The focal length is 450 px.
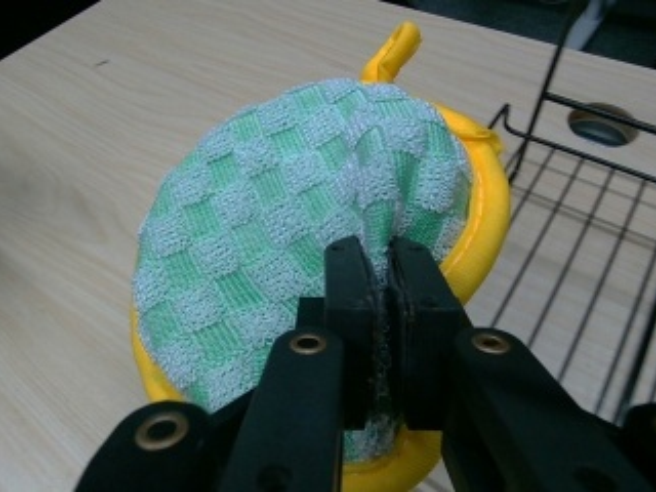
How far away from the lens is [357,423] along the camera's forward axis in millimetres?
79

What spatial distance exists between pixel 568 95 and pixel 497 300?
0.670 feet

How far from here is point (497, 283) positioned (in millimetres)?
265

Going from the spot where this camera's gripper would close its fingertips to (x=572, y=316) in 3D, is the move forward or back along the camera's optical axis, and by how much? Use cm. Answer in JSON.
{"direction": "forward", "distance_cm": 13.7}

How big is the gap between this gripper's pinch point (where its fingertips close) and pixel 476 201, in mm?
46

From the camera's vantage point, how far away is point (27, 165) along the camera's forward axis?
1.220 ft

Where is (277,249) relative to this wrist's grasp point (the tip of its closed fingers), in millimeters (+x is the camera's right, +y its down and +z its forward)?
(-23, -6, 5)

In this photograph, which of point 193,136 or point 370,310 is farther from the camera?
point 193,136

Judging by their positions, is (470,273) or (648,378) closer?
(470,273)

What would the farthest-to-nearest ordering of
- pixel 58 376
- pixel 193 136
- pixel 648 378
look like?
pixel 193 136
pixel 58 376
pixel 648 378

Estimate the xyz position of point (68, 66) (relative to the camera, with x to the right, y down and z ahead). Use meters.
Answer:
(-0.264, -0.183, 0.454)

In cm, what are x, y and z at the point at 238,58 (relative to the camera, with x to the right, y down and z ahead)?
(-8.6, -18.2, 43.1)

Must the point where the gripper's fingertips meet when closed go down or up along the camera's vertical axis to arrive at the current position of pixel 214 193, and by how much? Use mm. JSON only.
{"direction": "up", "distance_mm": 22}

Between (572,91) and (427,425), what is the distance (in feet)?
1.21

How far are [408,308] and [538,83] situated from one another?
364mm

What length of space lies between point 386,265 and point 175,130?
33.0 cm

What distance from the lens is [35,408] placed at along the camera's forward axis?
0.25 meters

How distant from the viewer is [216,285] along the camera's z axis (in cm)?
11.9

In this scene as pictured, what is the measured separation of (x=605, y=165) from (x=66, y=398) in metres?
0.35

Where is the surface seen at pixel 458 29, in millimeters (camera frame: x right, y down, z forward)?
(126, -208, 426)

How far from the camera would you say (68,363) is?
26.4 centimetres

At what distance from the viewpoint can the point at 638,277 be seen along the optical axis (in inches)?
10.19

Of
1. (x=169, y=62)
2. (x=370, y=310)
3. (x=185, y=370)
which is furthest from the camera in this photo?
(x=169, y=62)

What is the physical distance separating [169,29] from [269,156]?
1.399ft

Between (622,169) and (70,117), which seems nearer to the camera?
(622,169)

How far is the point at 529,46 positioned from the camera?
1.311 feet

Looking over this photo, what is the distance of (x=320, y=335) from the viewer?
74mm
